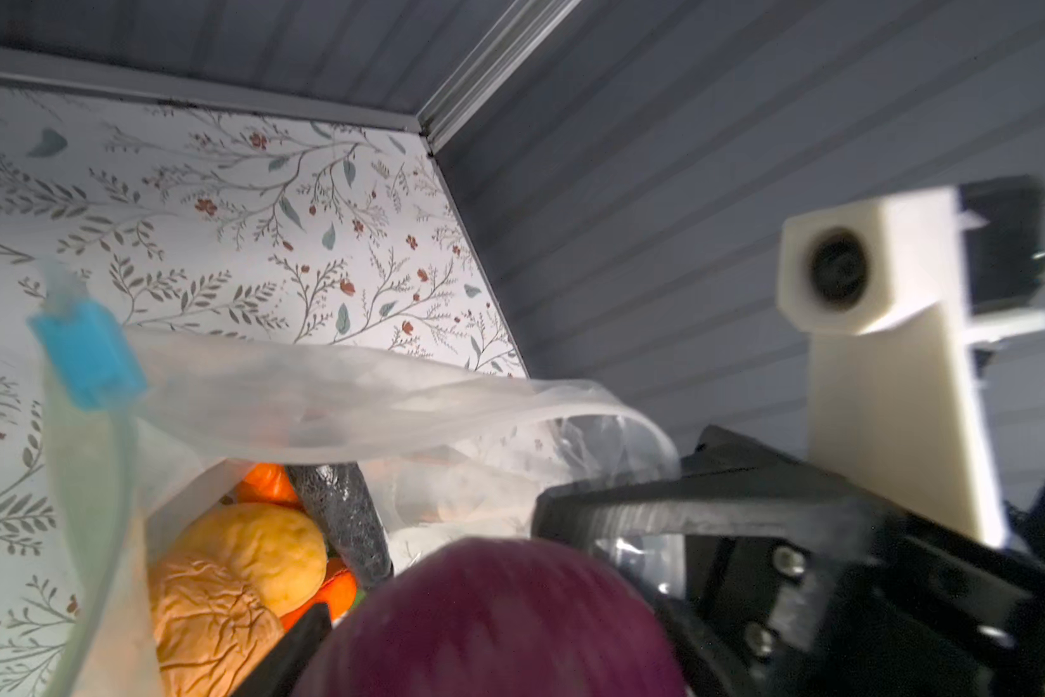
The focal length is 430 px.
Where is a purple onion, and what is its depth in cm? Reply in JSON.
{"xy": [506, 654], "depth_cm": 6.3}
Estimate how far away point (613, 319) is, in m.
0.577
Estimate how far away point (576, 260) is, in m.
0.581
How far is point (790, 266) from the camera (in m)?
0.131
